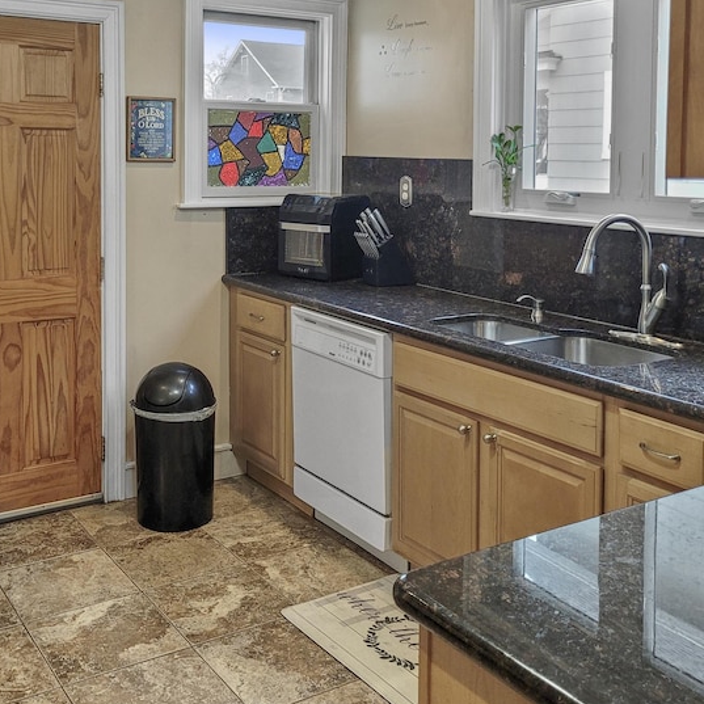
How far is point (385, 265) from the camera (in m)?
4.164
